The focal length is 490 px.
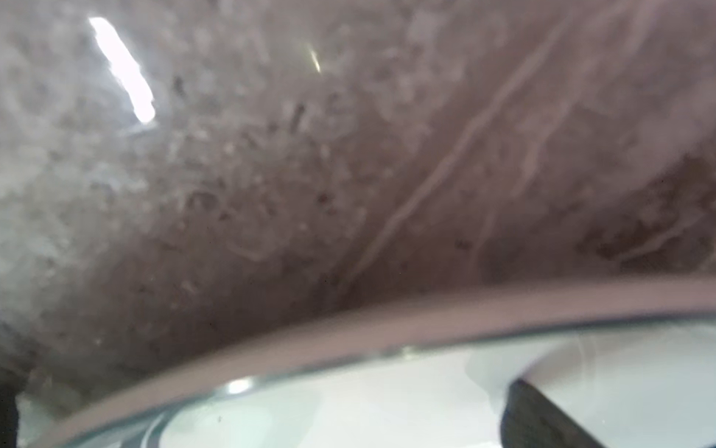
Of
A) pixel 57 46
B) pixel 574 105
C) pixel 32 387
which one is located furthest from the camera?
pixel 32 387

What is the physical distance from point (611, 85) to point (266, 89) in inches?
1.35

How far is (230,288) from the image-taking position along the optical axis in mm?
74

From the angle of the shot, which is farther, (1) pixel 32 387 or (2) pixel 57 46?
(1) pixel 32 387

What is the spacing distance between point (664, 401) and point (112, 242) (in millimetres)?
119

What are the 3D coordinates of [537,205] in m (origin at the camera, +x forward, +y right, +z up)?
(0.071, 0.023, 0.003)

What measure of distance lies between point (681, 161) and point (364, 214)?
0.039 meters

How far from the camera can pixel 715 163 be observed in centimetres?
7.1

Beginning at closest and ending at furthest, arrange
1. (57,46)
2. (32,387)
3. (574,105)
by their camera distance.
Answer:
1. (57,46)
2. (574,105)
3. (32,387)

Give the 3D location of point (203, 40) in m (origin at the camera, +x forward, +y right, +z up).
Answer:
(0.037, -0.012, 0.014)

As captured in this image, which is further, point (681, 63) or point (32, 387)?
point (32, 387)

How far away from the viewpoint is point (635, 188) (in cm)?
7.2

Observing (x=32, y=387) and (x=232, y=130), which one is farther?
(x=32, y=387)

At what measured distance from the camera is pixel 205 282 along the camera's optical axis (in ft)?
0.231

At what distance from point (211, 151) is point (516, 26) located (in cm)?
3.0

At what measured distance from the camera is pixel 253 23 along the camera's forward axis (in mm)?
37

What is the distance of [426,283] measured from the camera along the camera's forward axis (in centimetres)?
8.5

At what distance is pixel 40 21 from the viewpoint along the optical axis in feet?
0.105

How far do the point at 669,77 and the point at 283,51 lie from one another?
0.039 metres

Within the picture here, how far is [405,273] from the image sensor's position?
8.0 centimetres

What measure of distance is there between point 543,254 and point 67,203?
0.223 feet

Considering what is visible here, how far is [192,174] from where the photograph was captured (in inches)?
1.99

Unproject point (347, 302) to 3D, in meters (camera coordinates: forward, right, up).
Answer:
(0.086, -0.002, -0.011)
